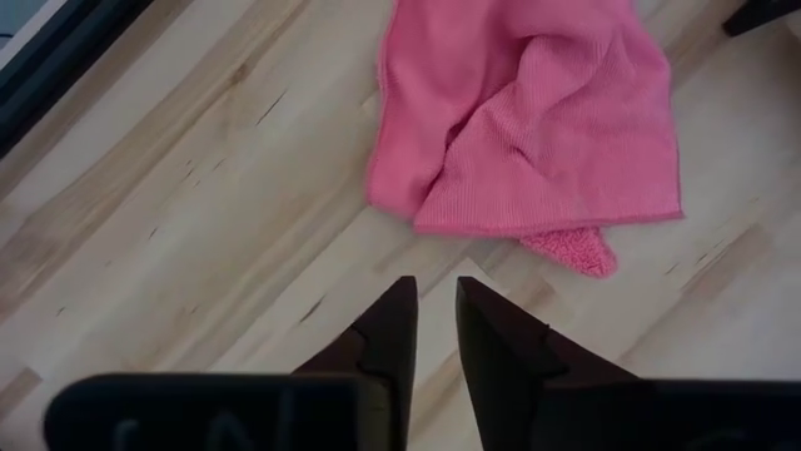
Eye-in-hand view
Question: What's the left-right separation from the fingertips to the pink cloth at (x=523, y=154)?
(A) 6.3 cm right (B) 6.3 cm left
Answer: A

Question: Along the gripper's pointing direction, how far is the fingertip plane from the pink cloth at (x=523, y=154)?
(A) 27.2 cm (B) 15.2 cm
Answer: B

